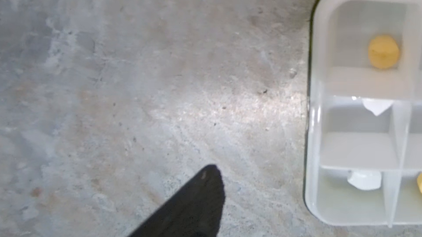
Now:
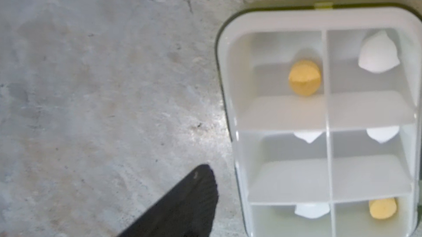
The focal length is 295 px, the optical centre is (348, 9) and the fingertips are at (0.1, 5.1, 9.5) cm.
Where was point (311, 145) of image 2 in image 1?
[377, 118]
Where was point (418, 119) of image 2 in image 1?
out of view
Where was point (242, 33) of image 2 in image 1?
out of view
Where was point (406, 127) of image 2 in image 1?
out of view
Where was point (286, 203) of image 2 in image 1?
[351, 169]
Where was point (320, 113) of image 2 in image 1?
[397, 86]
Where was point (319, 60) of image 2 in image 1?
[398, 36]
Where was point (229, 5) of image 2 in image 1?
out of view
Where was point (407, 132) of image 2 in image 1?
out of view
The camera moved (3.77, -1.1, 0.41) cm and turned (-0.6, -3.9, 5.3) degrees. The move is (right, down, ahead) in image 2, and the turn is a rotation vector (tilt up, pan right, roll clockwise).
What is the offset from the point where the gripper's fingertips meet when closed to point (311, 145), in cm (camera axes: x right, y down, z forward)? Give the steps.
In image 1: (377, 118)
Lens distortion: small
Without the rotation = (377, 118) rotated by (0.6, 3.9, -5.3) degrees = (407, 112)
Disparity in x = 407 - 311 = 96 px
Pixels from centre = 407 - 348 = 59 px
Depth = (focal length * move right - pixels from centre * move ahead) / disparity = (295 * 3.77 - 59 * 0.41) / 96 = (1112.15 - 24.19) / 96 = 1087.96 / 96 = 11.3 cm
Right of the camera ≈ -1.4 cm
Down from the camera ≈ 4.9 cm
From the fingertips = (right, down, depth) - fingertips = (-1.4, 4.9, 11.3) - (0.1, 5.1, 9.5) = (-1.5, -0.2, 1.8) cm
Between the fingers? no
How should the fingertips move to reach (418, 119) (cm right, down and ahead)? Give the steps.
In image 1: out of view, so can't triangulate
Depth ≈ 10.4 cm
Right of the camera ≈ 2.5 cm
Down from the camera ≈ 3.6 cm
From the fingertips = (right, down, depth) - fingertips = (2.5, 3.6, 10.4) - (0.1, 5.1, 9.5) = (2.4, -1.5, 0.9) cm
Between the fingers? maybe
